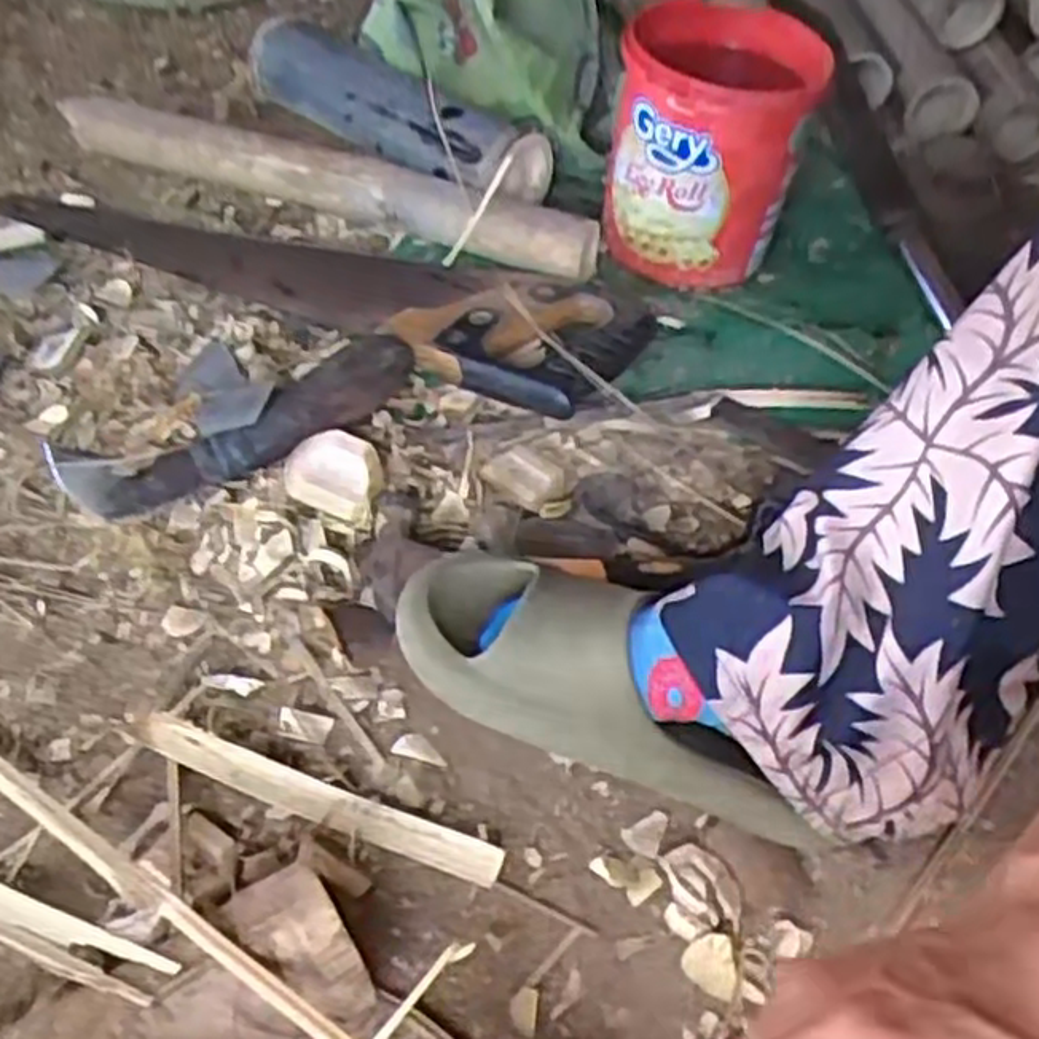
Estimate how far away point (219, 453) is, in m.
0.620
